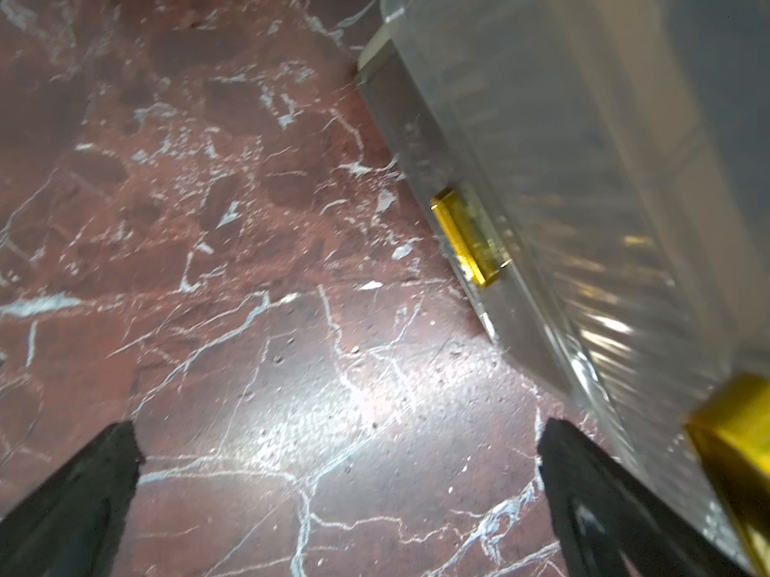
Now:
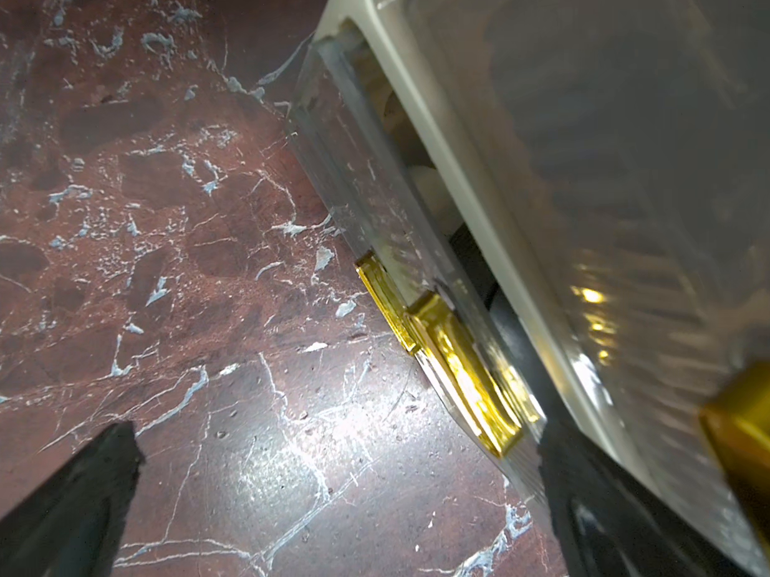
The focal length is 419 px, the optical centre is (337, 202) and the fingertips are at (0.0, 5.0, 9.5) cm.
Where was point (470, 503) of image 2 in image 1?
[503, 452]
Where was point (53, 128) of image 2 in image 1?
[143, 47]
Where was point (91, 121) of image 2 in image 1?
[179, 44]
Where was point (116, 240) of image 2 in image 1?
[194, 161]
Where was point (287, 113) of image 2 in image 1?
[364, 57]
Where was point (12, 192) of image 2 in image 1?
[100, 103]
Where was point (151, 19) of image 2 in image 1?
out of view
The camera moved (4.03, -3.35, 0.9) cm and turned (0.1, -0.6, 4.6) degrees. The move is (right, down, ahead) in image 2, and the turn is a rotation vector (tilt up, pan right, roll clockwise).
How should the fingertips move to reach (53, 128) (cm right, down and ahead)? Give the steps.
Match in image 1: (143, 47)
Lens distortion: small
With the camera's turn undone = (143, 47) rotated by (-0.1, 0.6, -4.6) degrees = (137, 64)
Shift in x = 137 - 53 = 84 px
Pixels from centre = 137 - 337 = -200 px
Depth = (focal length × move right - pixels from centre × move ahead) / shift = (419 × 4.03 - (-200) × 0.9) / 84 = (1688.57 - (-180)) / 84 = 1868.57 / 84 = 22.2 cm
Right of the camera ≈ -15.0 cm
Down from the camera ≈ -3.7 cm
Offset = (right, down, depth) - fingertips = (-15.0, -3.7, 22.2) - (0.0, 5.0, 9.5) = (-15.0, -8.7, 12.7) cm
If I closed now, would that point be between the fingertips? no
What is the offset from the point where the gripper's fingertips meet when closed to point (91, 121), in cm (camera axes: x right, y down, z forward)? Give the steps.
Match in image 1: (179, 44)
Lens distortion: small
With the camera's turn undone = (179, 44) rotated by (-0.1, 0.6, -4.6) degrees = (172, 58)
Shift in x = 172 - 91 = 81 px
Pixels from centre = 172 - 337 = -165 px
Depth = (focal length × move right - pixels from centre × move ahead) / shift = (419 × 4.03 - (-165) × 0.9) / 81 = (1688.57 - (-148.5)) / 81 = 1837.07 / 81 = 22.7 cm
Right of the camera ≈ -13.3 cm
Down from the camera ≈ -4.1 cm
Offset = (right, down, depth) - fingertips = (-13.3, -4.1, 22.7) - (0.0, 5.0, 9.5) = (-13.3, -9.1, 13.2) cm
If I closed now, would that point be between the fingertips? no
